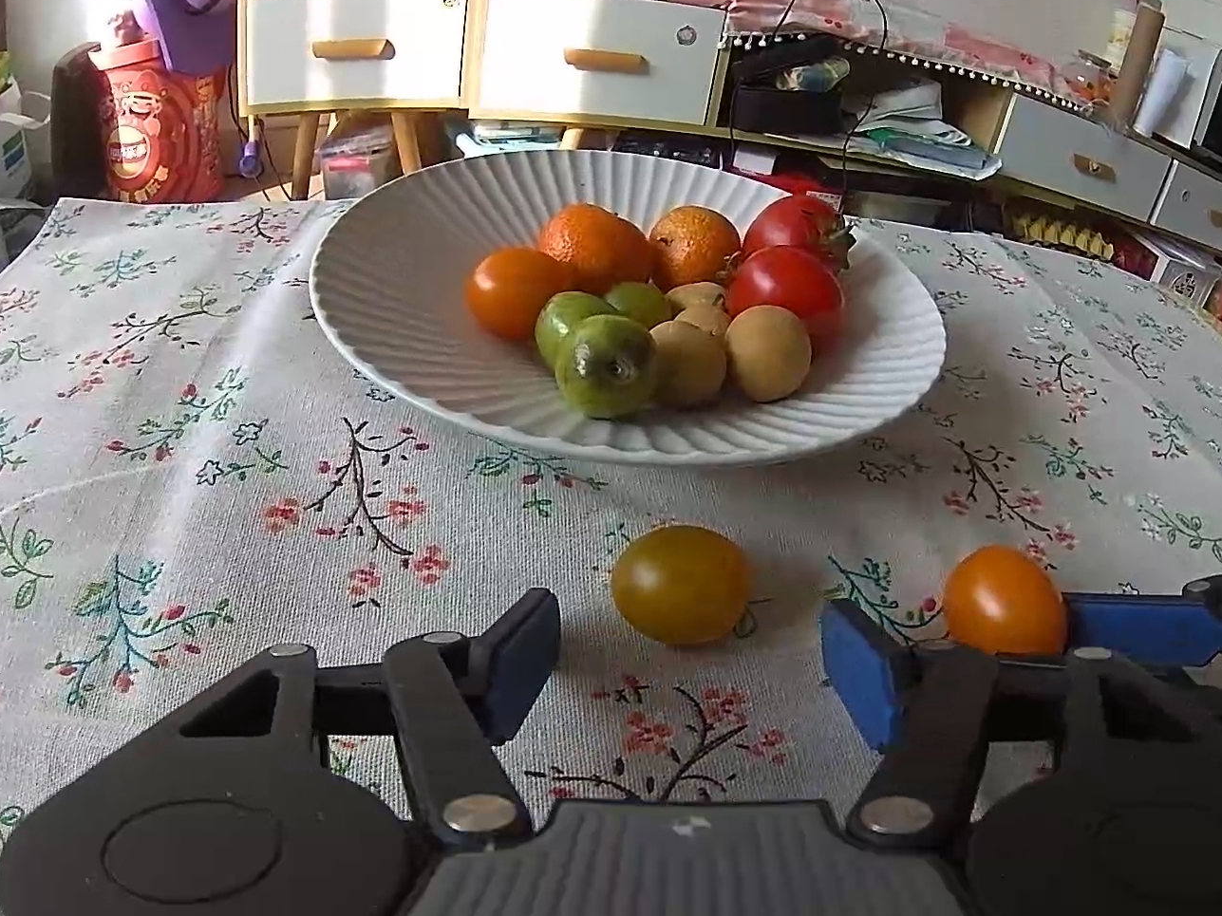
Query: distance camera the white ribbed plate
Result: 19.3 cm
Query: To grasp the yellow-green tomato, what opening width is needed?
Result: 3.2 cm
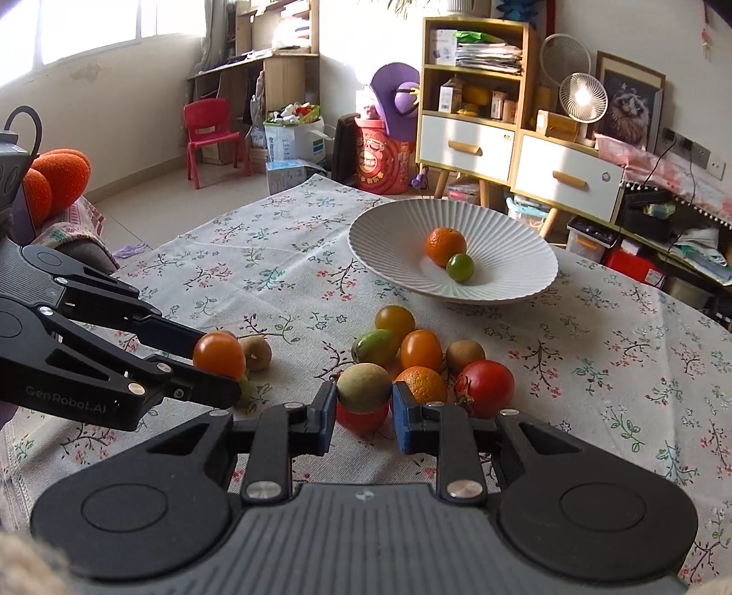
Query: distance camera the white ribbed bowl
Result: 33.8 cm
Query: To grasp the small green fruit at (x=460, y=267), what opening width is needed?
Result: 2.7 cm
